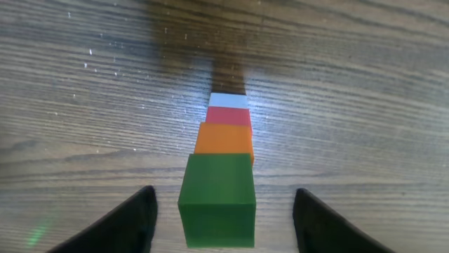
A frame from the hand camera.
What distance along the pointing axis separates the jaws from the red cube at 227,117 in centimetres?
around 4.6 cm
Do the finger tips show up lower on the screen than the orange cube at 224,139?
yes
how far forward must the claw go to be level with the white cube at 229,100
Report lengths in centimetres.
around 7.4 cm
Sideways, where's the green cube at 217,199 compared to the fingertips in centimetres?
0.2 cm left
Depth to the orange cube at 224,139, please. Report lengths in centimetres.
around 10.7 cm
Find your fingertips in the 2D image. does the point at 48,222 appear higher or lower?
lower
